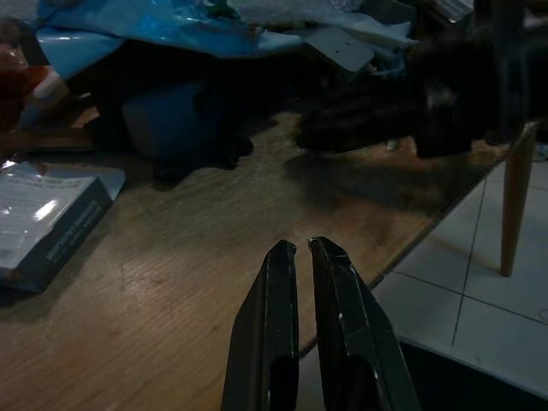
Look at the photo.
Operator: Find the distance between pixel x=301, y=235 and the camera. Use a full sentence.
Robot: Relative to the camera, pixel x=301, y=235 sits at a depth of 212 mm.
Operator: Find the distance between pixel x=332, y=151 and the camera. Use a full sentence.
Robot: Relative to the camera, pixel x=332, y=151 sits at a depth of 244 mm.
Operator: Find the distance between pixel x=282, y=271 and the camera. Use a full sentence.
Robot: Relative to the camera, pixel x=282, y=271 sits at a depth of 85 mm.
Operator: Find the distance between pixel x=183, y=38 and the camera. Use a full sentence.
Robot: Relative to the camera, pixel x=183, y=38 sits at a depth of 199 mm.
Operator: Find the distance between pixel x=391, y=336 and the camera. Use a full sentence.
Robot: Relative to the camera, pixel x=391, y=336 sits at a depth of 70 mm.
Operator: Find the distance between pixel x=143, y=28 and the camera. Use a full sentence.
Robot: Relative to the camera, pixel x=143, y=28 sits at a depth of 190 mm.
